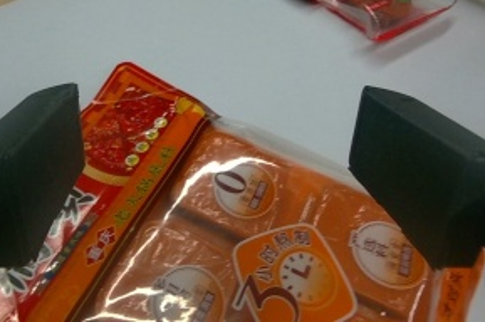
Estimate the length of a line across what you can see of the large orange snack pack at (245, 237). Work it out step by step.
Physical span ≈ 19.4 cm
Edges: (112, 200), (469, 301)
Apparent span = sqrt((469 - 112)^2 + (301 - 200)^2) = 371 px
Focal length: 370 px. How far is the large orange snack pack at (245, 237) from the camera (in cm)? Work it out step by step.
Depth = focal length * physical span / apparent span = 370 * 19.4 / 371 = 19.3 cm
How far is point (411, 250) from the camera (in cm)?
18.5
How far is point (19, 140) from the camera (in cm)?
7.2
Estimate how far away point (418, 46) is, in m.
0.325
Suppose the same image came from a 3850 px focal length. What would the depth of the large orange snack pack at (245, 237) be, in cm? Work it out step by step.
Depth = focal length * physical span / apparent span = 3850 * 19.4 / 371 = 201.3 cm
